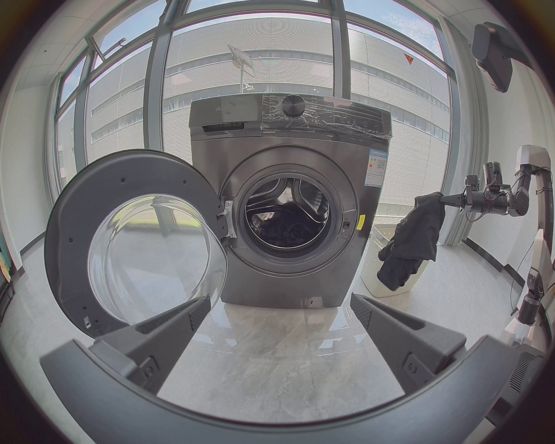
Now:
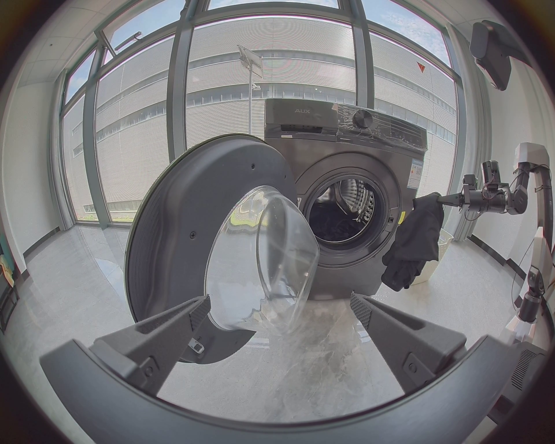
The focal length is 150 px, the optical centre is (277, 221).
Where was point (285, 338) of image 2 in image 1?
[230, 345]
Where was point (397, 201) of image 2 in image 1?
[353, 203]
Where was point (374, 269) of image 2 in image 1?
[333, 278]
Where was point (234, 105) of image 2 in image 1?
hidden
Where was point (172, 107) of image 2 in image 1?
[147, 112]
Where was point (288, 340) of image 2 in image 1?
[233, 347]
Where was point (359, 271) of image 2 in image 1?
[314, 281]
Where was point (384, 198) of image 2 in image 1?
[334, 199]
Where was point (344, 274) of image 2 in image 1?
[297, 284]
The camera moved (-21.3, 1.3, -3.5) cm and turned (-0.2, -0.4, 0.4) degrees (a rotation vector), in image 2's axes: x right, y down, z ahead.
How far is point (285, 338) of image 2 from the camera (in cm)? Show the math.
Same point in image 1: (230, 345)
Lens distortion: too large to triangulate
Depth ≈ 52.4 cm
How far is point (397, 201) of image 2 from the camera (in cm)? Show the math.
Same point in image 1: (353, 203)
Lens distortion: too large to triangulate
Depth ≈ 47.0 cm
